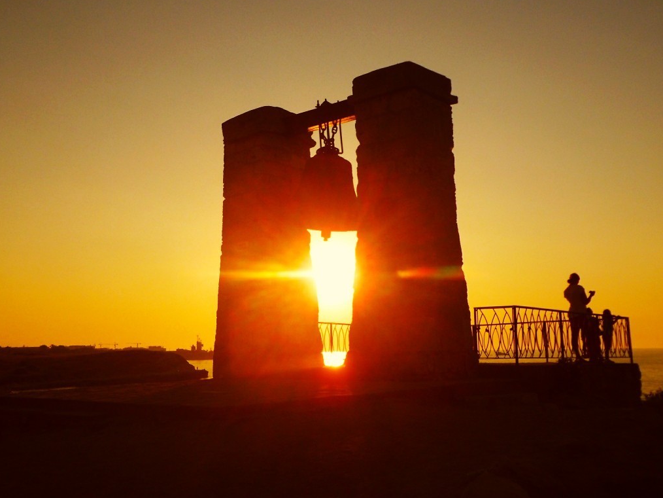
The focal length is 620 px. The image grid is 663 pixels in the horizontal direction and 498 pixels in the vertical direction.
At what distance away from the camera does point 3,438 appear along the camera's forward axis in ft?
22.9

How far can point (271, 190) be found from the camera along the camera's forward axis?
9791 millimetres

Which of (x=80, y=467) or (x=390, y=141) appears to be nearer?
(x=80, y=467)

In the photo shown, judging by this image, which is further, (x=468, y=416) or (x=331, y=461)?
(x=468, y=416)

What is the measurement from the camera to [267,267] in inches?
381

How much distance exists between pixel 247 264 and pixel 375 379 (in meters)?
2.92

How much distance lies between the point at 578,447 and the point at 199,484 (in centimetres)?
297

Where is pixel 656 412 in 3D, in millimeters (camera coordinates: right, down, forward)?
(3642, 1833, 7109)

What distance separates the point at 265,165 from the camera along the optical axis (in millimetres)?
9772

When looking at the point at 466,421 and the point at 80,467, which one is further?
the point at 466,421

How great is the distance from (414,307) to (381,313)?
457 millimetres

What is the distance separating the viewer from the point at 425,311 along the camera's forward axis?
7936 millimetres

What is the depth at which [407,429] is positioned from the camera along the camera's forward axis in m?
5.72

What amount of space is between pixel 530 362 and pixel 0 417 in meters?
8.10

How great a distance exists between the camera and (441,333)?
7.95m

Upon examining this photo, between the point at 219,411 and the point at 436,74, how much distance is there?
545 centimetres

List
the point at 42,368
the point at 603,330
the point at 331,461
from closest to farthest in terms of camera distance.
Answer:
the point at 331,461
the point at 603,330
the point at 42,368

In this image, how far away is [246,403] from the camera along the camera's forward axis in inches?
226

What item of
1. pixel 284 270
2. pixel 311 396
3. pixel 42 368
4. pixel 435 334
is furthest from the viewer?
pixel 42 368

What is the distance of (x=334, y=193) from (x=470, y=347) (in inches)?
106

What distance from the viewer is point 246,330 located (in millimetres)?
9627

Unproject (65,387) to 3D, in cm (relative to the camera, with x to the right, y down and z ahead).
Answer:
(-400, 208, 931)

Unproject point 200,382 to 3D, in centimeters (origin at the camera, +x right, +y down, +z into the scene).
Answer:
(-182, 185, 864)
